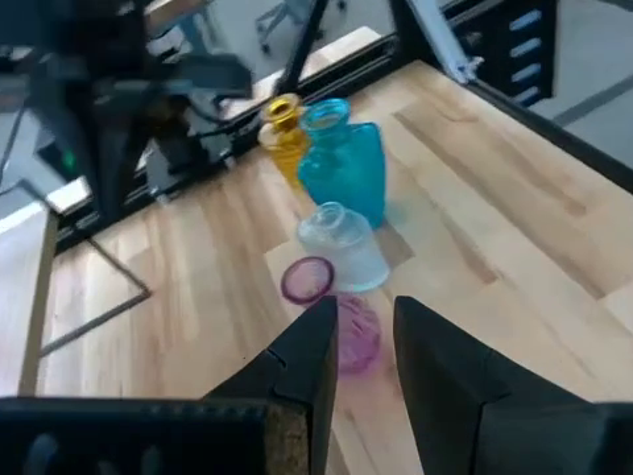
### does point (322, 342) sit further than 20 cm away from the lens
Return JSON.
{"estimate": false}

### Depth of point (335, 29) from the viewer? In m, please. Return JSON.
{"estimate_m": 2.823}

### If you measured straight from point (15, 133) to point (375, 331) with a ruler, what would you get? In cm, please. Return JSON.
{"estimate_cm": 424.3}

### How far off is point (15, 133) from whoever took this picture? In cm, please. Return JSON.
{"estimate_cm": 359.5}

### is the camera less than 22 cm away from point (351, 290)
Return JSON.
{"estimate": false}

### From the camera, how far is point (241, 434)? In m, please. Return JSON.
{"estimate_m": 0.035}

